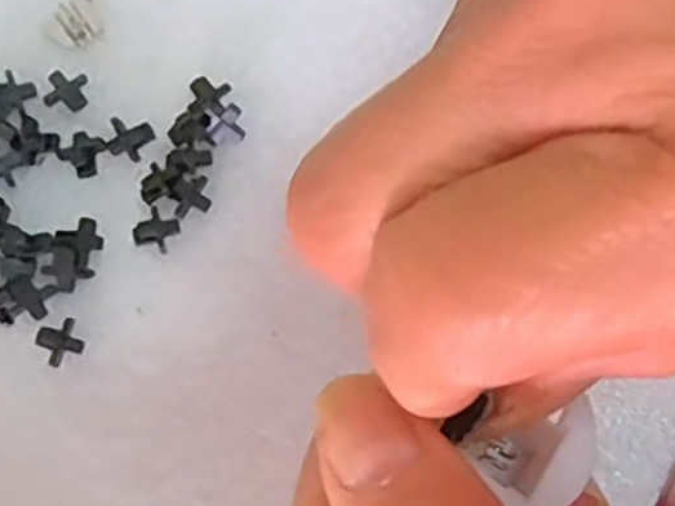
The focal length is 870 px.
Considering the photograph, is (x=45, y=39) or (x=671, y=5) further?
(x=45, y=39)

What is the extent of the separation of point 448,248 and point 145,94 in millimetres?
140

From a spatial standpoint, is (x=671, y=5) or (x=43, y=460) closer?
(x=671, y=5)

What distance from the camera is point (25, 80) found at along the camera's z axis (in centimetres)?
21.5

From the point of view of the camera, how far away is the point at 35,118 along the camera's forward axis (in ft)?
0.699

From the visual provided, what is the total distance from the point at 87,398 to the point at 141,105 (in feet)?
0.226

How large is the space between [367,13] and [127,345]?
97 millimetres

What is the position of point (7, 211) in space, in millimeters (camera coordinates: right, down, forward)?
(-75, -9, 208)

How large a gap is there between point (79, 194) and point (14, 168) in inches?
0.65

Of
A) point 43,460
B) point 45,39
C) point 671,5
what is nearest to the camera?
point 671,5

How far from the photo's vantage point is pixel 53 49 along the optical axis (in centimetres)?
21.7

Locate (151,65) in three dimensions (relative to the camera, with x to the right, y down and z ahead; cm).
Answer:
(-4.4, -4.5, 21.5)

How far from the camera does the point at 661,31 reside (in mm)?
78

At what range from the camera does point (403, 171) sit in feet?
0.319

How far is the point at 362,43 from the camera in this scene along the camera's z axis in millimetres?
212

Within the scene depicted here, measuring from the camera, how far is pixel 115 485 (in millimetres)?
194

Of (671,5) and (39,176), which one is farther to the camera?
(39,176)

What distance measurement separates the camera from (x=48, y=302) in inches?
7.98

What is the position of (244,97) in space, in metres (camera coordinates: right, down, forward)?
(-0.021, -0.037, 0.210)

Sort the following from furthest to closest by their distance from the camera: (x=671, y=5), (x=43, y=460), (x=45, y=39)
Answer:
(x=45, y=39) > (x=43, y=460) > (x=671, y=5)

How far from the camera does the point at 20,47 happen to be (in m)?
0.219
